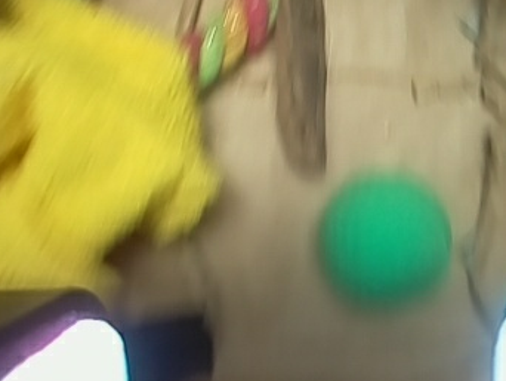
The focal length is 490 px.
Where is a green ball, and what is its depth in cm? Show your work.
Pixel: (385, 237)
Edge pixels: (318, 240), (450, 240)
Apparent size = 450 - 318 = 132 px
Physical size ≈ 4.0 cm
Depth = focal length · physical size / apparent size = 490 · 4.0 / 132 = 14.8 cm
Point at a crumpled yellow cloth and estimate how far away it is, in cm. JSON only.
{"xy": [33, 144], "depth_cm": 11.1}
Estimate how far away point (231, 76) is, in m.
0.169
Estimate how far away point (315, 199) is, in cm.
17.0
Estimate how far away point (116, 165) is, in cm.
11.4
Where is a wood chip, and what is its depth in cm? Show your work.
Pixel: (302, 67)
Edge pixels: (274, 61), (326, 61)
Apparent size = 326 - 274 = 52 px
Physical size ≈ 1.8 cm
Depth = focal length · physical size / apparent size = 490 · 1.8 / 52 = 17.0 cm
